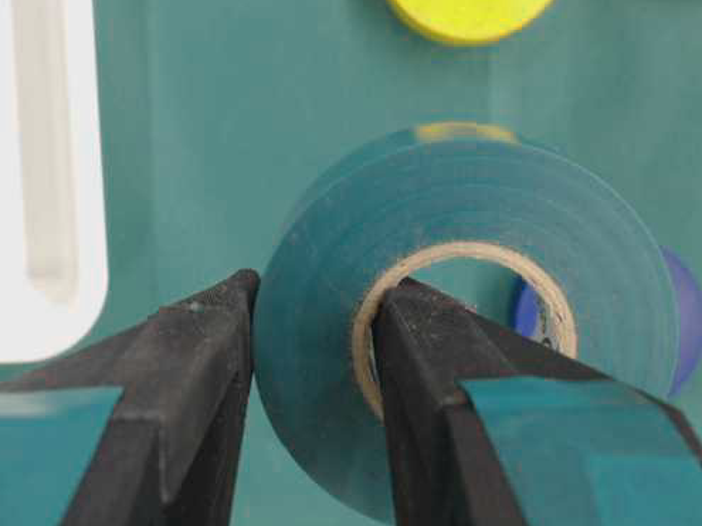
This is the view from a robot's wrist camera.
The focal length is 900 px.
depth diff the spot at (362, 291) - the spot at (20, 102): -20.9 cm
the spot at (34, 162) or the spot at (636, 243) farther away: The spot at (34, 162)
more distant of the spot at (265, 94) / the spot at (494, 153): The spot at (265, 94)
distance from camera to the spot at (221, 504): 12.7 cm
